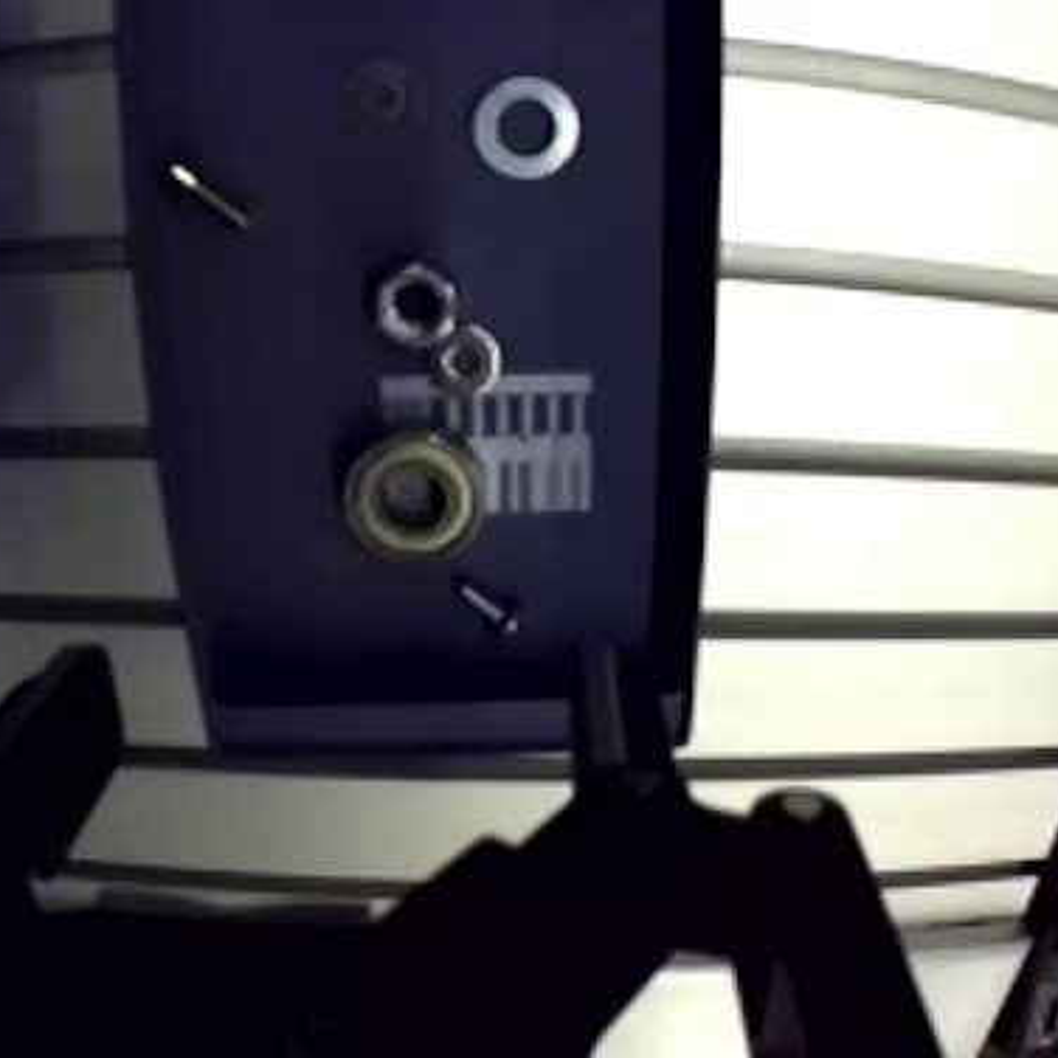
**With the gripper opened to 1.4 cm, will the metal bearing located at 417,482 fit between the fingers? Reply YES or NO.**
NO

**How far is the metal bearing located at 417,482 from me, looking through this camera? Use cm.**
26.4 cm

